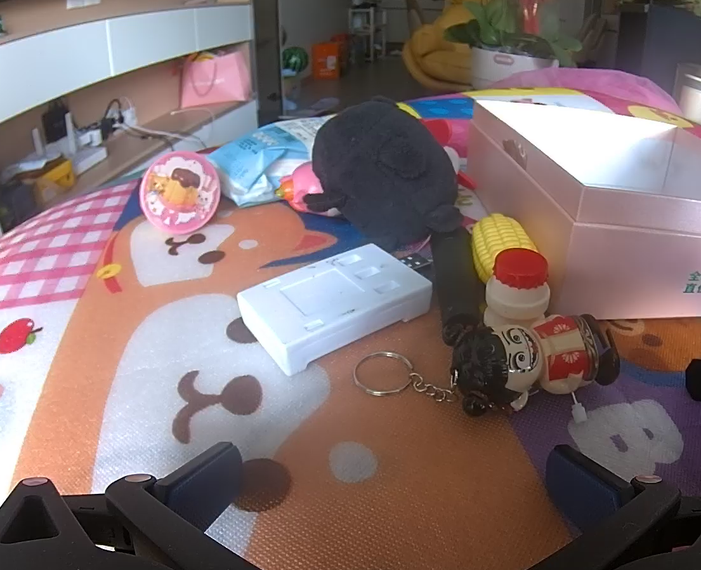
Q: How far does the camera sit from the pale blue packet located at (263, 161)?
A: 320 mm
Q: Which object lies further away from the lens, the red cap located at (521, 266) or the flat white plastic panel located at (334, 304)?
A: The flat white plastic panel
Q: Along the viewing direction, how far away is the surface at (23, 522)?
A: 69 mm
